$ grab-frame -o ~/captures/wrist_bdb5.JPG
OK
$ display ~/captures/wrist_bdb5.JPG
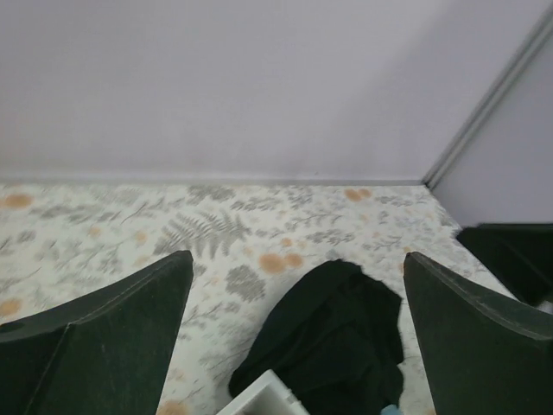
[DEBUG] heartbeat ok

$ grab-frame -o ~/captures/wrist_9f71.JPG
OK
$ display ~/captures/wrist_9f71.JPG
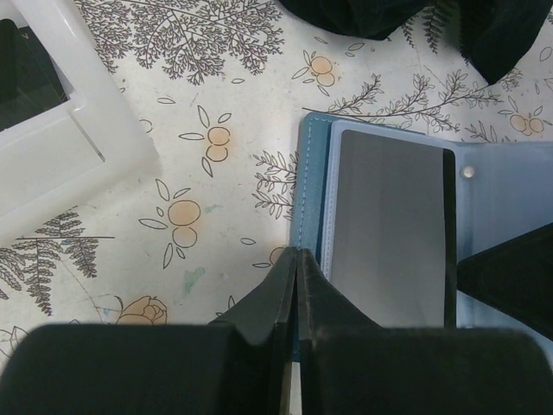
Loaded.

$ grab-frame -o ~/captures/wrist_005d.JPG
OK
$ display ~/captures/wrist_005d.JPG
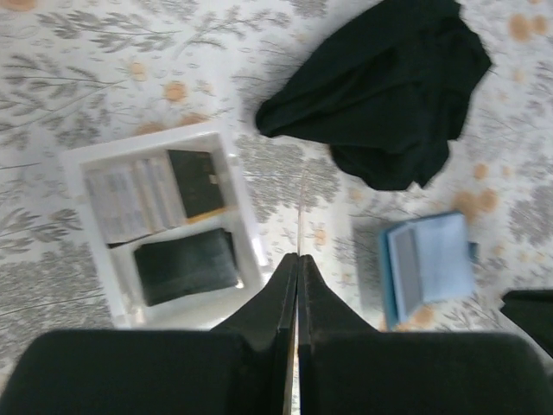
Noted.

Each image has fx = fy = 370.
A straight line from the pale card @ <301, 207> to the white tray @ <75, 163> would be twenty-one centimetres long.
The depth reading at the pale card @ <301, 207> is thirty-nine centimetres.
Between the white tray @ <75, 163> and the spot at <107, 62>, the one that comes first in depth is the white tray @ <75, 163>.
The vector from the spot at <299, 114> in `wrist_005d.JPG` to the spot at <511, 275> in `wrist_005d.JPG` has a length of thirty-seven centimetres.
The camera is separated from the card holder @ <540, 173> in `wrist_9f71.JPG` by fifteen centimetres.
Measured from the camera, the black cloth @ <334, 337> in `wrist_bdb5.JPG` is forty centimetres away.
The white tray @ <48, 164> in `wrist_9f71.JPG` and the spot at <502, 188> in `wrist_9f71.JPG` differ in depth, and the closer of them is the white tray @ <48, 164> in `wrist_9f71.JPG`.
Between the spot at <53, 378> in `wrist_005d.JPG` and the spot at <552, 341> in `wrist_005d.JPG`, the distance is thirty-six centimetres.
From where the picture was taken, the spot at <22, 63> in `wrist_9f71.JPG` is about sixteen centimetres away.
